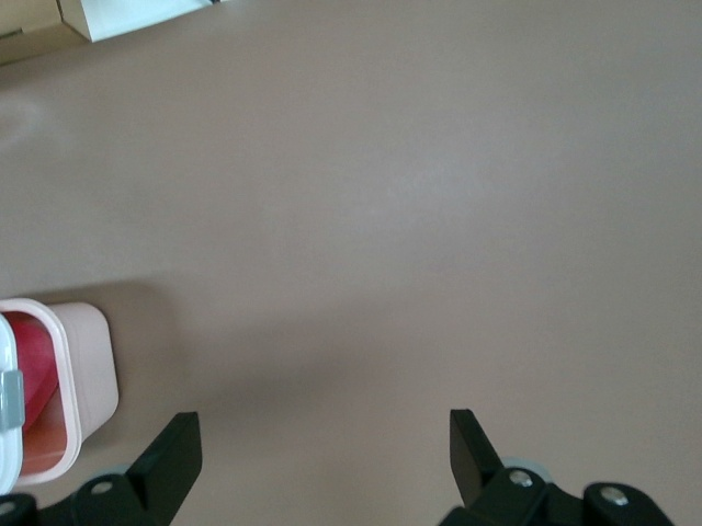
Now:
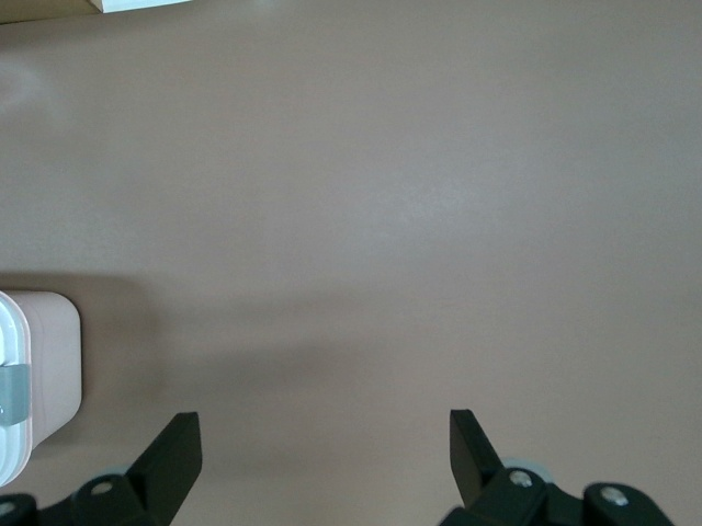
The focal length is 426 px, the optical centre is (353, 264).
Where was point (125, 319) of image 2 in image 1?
[148, 320]
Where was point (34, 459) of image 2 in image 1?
[84, 457]
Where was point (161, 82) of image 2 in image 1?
[152, 97]
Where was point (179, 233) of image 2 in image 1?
[186, 235]
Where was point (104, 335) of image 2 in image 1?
[131, 337]
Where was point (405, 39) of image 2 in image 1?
[371, 25]
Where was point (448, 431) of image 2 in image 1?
on the gripper
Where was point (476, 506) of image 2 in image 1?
on the gripper
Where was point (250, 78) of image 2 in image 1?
[232, 82]
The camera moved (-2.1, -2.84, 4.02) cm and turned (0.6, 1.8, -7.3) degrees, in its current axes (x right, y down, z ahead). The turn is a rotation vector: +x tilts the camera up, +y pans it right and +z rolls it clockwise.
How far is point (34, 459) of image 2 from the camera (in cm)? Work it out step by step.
Same point in image 1: (84, 457)
Lens distortion: small
Corrected for the turn = (84, 457) rotated by (-0.6, -1.8, 7.3) degrees = (40, 429)
Parallax in y = 429 - 459 = -30 px
Pixels from centre = 429 - 264 = 165 px
Depth = (focal length * move down - pixels from centre * move ahead) / parallax = (426 * (-2.84) - 165 * 4.02) / (-30) = (-1209.84 - 663.3) / (-30) = -1873.14 / (-30) = 62.4 cm
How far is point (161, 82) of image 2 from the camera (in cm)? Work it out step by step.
Same point in image 1: (152, 97)
Lens distortion: small
Corrected for the turn = (152, 97) rotated by (-0.6, -1.8, 7.3) degrees = (159, 74)
Parallax in y = 74 - 82 = -8 px, too small to triangulate
Depth ≈ 59.2 cm
